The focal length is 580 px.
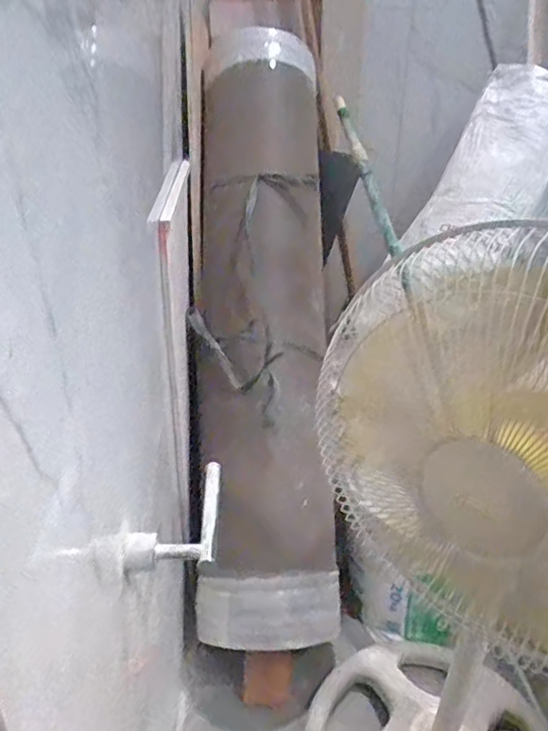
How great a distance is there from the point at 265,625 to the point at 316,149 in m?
0.991

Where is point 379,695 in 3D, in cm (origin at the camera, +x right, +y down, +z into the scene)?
(18.5, 58.0, 103.6)

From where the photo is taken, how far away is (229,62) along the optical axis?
1.229 m

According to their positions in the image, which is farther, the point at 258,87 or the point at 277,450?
the point at 258,87

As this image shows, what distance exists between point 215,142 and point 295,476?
736 mm

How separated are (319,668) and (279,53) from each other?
3.918 feet

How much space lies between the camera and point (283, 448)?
40.56 inches

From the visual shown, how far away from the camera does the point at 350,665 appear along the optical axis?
3.469 ft

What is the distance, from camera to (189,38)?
1.281 meters

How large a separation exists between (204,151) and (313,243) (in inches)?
12.74

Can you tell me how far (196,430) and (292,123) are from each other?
0.700m

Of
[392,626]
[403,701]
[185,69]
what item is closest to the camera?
[403,701]

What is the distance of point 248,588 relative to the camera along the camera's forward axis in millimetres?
1015

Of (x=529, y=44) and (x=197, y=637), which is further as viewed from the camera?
(x=529, y=44)

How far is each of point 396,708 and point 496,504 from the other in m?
0.693

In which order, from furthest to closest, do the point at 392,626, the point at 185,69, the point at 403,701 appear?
the point at 185,69, the point at 392,626, the point at 403,701

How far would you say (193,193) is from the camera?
1272 mm

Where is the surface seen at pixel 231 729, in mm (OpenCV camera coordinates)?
(-71, 599, 966)

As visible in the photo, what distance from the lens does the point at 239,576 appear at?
40.26 inches

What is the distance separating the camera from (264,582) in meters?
1.015

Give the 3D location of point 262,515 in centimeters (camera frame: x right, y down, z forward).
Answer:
(-2.1, 26.7, 104.3)

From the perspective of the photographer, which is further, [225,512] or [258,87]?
[258,87]

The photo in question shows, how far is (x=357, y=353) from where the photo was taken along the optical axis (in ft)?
1.802
